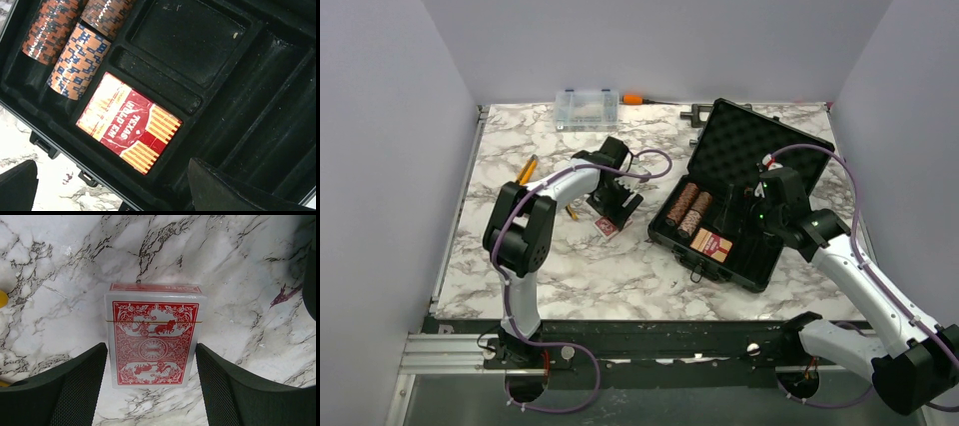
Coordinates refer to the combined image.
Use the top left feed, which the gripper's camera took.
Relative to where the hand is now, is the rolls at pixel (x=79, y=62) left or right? left
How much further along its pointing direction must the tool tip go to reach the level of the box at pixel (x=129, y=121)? about 9.1 cm
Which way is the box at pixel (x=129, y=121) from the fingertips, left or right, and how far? right by 1.3 cm
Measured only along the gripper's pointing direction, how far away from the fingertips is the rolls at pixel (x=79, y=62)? about 12.7 cm
